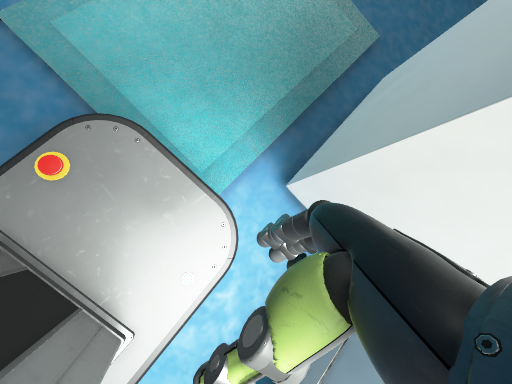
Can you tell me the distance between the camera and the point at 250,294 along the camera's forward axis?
69.4 centimetres

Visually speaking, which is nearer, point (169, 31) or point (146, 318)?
point (146, 318)

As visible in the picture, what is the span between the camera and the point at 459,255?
1.399ft

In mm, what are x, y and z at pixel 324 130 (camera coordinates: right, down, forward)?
(244, -219, 850)

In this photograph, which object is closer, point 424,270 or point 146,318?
point 424,270

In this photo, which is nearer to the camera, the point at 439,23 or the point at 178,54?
the point at 178,54

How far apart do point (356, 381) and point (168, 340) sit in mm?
413

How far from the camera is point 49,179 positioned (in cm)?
38.2

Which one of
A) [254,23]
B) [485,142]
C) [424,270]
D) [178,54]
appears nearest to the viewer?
[424,270]

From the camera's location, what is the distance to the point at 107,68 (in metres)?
0.64

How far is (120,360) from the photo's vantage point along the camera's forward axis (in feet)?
1.25

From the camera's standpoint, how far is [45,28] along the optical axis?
61.3cm

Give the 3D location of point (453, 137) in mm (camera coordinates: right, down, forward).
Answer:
(238, -66, 289)

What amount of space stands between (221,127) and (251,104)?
128mm

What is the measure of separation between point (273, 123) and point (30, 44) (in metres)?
0.66

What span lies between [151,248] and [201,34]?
664 mm

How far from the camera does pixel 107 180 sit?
40.8cm

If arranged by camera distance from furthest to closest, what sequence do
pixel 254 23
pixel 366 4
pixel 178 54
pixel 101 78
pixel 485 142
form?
pixel 366 4 > pixel 254 23 > pixel 178 54 > pixel 101 78 > pixel 485 142

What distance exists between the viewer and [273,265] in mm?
726

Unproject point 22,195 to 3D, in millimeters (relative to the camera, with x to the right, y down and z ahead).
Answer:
(-362, 5, 371)

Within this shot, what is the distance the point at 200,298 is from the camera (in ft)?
1.40

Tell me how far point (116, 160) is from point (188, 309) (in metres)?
0.29

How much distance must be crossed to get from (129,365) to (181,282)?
0.470ft
